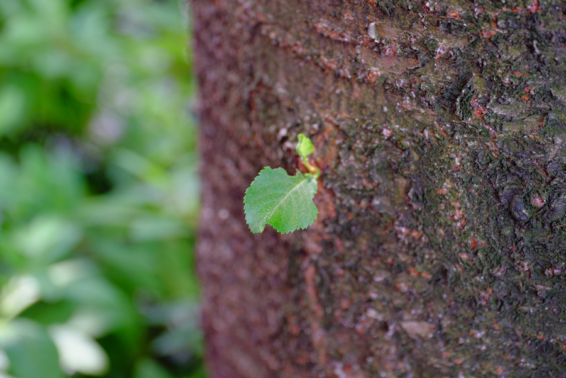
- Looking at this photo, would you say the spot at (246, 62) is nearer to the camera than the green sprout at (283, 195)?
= No.
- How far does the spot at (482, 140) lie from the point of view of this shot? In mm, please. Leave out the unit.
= 213
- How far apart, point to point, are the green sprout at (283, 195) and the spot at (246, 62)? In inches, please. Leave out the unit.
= 3.4
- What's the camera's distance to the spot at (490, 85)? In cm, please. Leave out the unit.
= 20.9
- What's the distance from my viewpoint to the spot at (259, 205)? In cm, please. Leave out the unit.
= 20.9
